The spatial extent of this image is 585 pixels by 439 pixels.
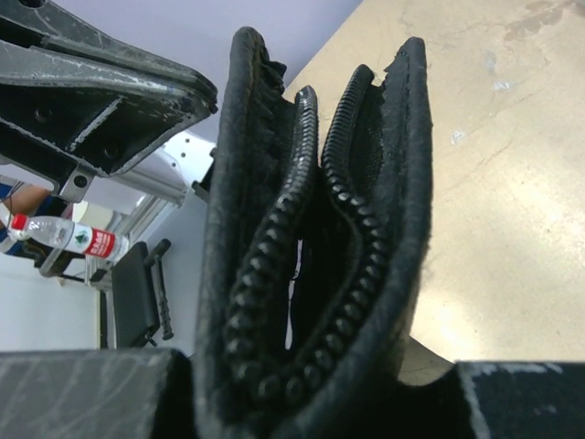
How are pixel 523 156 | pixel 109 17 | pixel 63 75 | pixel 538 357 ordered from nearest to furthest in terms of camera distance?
pixel 63 75
pixel 538 357
pixel 523 156
pixel 109 17

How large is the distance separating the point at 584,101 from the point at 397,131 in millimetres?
375

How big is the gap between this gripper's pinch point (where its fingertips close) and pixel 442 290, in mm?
286

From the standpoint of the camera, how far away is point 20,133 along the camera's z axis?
0.595ft

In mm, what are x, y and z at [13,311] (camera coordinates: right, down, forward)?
(-1752, 580, 2621)

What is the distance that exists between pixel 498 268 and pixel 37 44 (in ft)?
1.216

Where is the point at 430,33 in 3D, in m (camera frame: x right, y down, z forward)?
(0.182, -0.246, 0.512)

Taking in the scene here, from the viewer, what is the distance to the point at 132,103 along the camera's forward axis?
16.1 centimetres

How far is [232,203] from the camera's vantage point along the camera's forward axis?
0.068 m

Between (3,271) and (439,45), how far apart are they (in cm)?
313.8

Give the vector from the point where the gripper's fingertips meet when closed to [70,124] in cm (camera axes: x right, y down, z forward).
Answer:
(-10.9, -7.0, 3.8)

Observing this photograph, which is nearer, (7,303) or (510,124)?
(510,124)

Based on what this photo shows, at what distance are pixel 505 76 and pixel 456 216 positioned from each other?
0.536 ft

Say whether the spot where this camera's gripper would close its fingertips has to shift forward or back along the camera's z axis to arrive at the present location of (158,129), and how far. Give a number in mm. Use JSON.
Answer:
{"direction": "forward", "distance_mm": 25}

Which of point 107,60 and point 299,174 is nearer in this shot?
point 299,174

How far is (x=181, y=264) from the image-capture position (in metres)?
0.776

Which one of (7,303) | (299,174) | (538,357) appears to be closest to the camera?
(299,174)

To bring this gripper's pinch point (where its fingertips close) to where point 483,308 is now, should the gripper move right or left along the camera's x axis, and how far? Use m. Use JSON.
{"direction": "right", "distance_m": 0.169}

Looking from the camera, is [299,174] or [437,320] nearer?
[299,174]

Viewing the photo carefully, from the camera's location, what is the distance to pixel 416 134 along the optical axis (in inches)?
2.98

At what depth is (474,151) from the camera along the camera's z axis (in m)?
0.412

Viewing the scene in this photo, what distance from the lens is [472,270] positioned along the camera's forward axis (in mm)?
376

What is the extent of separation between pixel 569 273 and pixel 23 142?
386mm

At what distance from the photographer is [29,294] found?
9.135ft

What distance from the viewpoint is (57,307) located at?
2866 millimetres

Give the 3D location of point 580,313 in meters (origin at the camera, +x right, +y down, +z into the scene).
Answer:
(0.234, 0.076, 0.300)

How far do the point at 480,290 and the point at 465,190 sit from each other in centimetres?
10.7
